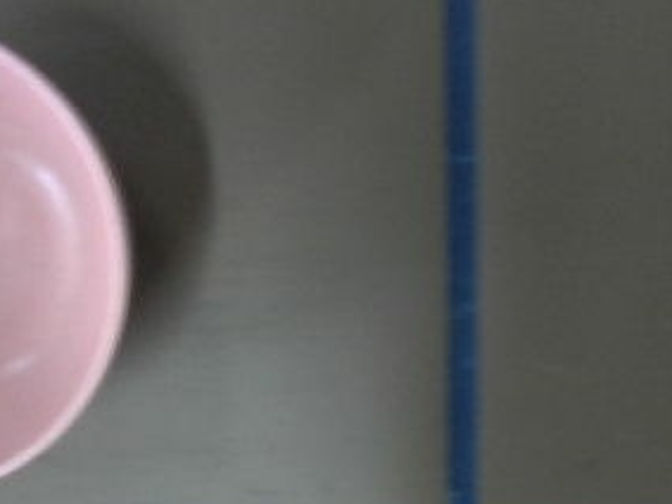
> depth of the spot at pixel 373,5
13.1 inches
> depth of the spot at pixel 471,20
13.0 inches
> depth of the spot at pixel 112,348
12.5 inches
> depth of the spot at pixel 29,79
12.2 inches
